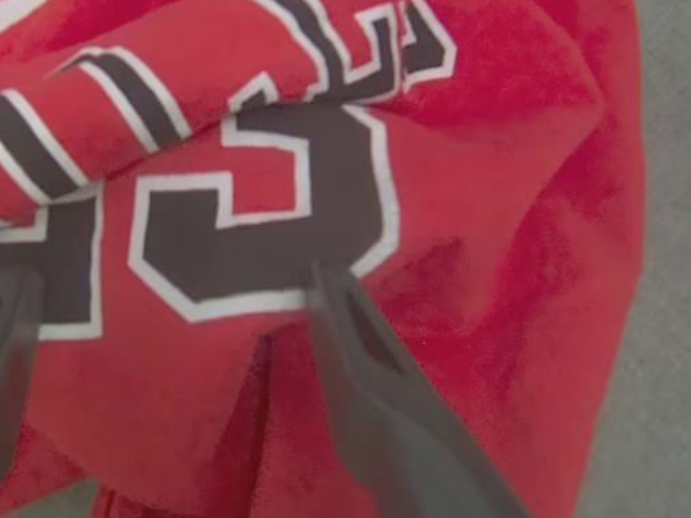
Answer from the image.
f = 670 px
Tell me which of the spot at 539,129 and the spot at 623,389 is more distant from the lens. the spot at 623,389
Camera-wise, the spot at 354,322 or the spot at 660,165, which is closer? the spot at 354,322
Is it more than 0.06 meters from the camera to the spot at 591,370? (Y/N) Y
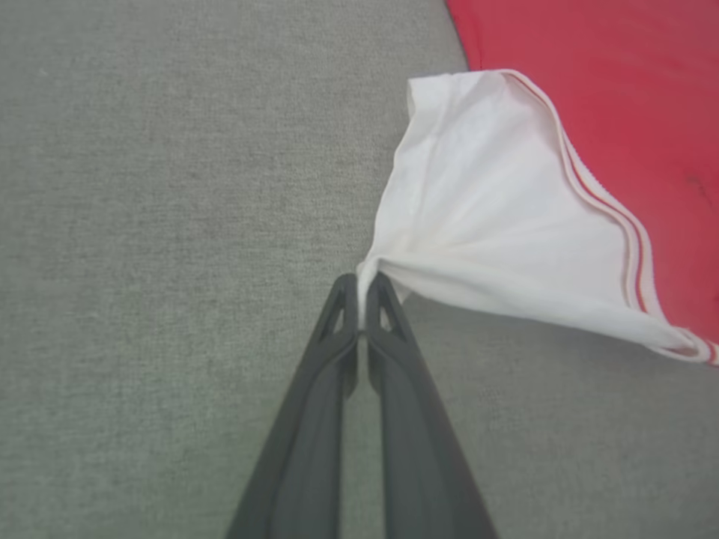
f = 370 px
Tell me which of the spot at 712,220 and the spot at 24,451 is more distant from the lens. the spot at 712,220
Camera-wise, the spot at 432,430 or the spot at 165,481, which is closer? the spot at 432,430
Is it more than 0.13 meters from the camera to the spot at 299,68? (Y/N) Y
